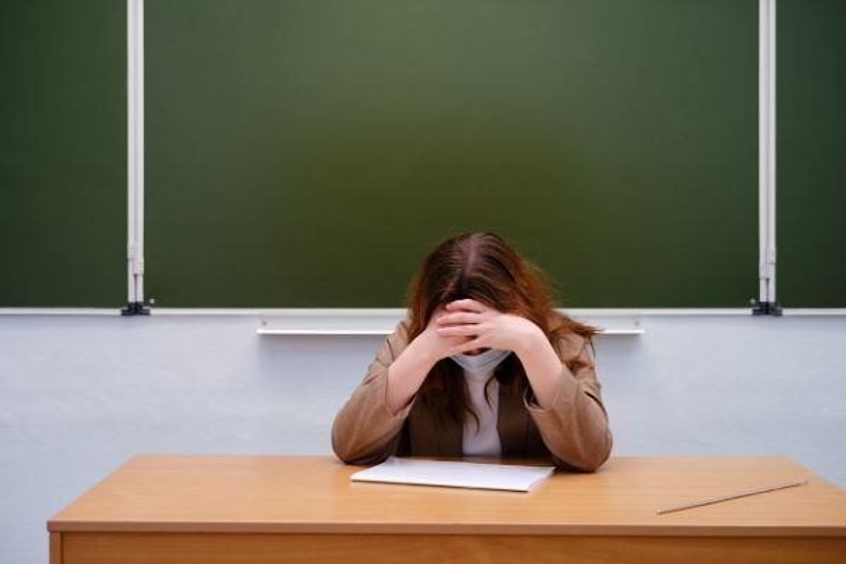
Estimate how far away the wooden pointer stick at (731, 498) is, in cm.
141.7
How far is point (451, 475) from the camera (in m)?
1.535
